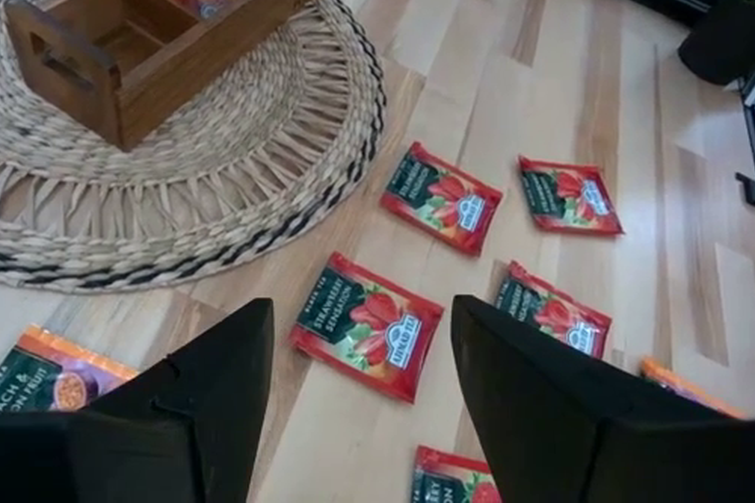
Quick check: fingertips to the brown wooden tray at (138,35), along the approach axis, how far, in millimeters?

265 mm.

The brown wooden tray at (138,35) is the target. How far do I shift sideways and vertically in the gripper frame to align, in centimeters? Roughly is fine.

Left: 14 cm, then up: 7 cm.

